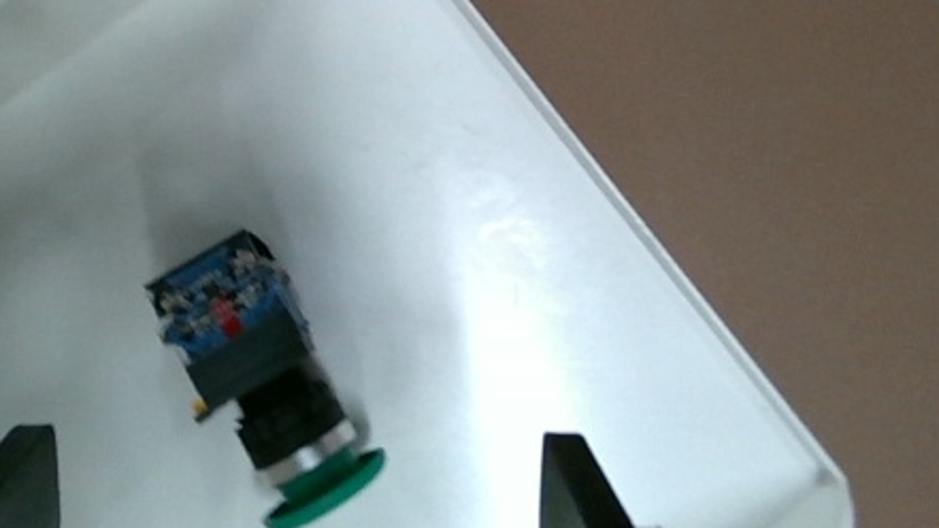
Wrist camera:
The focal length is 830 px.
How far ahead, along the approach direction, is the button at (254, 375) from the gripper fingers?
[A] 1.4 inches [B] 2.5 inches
[B]
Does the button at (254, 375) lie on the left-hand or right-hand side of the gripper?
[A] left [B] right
[A]
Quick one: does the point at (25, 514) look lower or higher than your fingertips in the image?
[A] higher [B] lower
[B]
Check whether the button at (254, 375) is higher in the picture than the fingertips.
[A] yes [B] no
[A]
